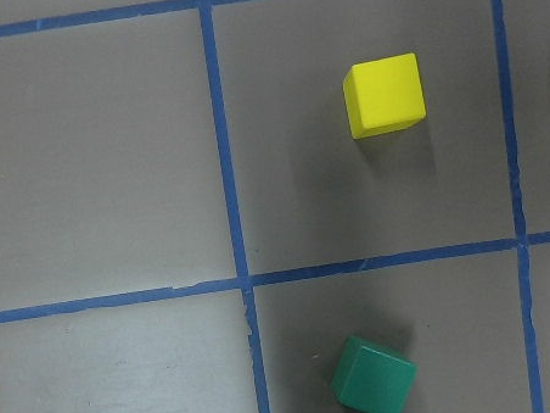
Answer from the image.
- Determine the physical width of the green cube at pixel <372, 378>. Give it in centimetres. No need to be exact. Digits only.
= 6
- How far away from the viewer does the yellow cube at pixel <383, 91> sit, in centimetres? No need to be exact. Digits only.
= 43
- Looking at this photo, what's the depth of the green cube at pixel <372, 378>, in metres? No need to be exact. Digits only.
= 0.44
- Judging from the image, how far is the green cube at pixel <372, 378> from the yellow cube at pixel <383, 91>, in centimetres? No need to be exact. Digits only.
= 22
